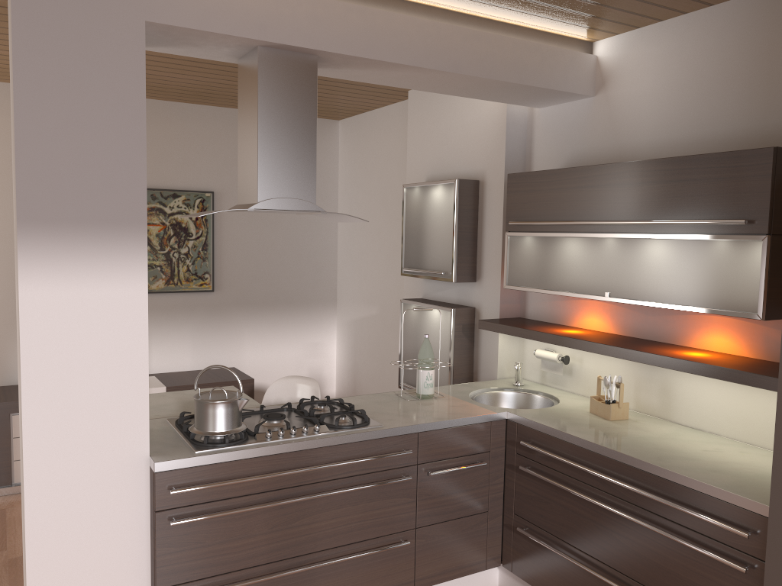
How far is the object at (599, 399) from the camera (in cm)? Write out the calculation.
Edge pixels: (602, 376), (602, 418)
Actual size ~ 19.3 cm
Size in the image = 418 - 376 = 42 px
Focal length ~ 680 px
Distance from the camera = focal length * actual size / size in the image = 680 * 19.3 / 42 = 312.5 cm
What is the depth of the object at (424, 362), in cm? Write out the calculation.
Edge pixels: (426, 334), (425, 398)
Actual size ~ 32.1 cm
Size in the image = sqrt((426 - 425)**2 + (398 - 334)**2) = 64 px
Distance from the camera = focal length * actual size / size in the image = 680 * 32.1 / 64 = 341.1 cm
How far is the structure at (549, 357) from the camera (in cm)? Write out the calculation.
Edge pixels: (533, 351), (569, 360)
Actual size ~ 19.9 cm
Size in the image = sqrt((569 - 533)**2 + (360 - 351)**2) = 37 px
Distance from the camera = focal length * actual size / size in the image = 680 * 19.9 / 37 = 365.7 cm
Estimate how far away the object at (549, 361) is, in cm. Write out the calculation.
Edge pixels: (534, 355), (565, 365)
Actual size ~ 17.3 cm
Size in the image = sqrt((565 - 534)**2 + (365 - 355)**2) = 33 px
Distance from the camera = focal length * actual size / size in the image = 680 * 17.3 / 33 = 356.5 cm
